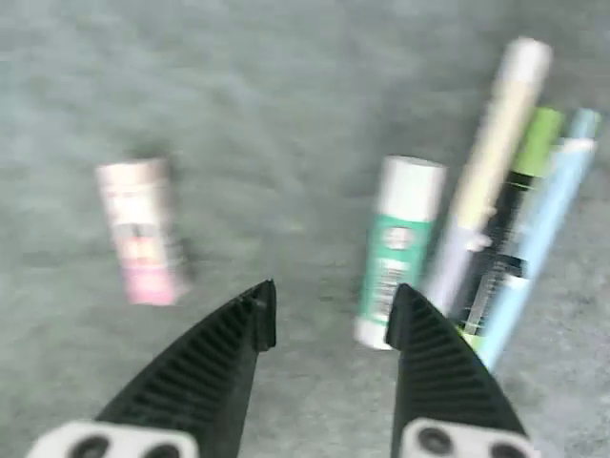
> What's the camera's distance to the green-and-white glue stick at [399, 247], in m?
approx. 0.179 metres
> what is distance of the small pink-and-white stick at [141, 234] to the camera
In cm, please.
approx. 16.9 centimetres
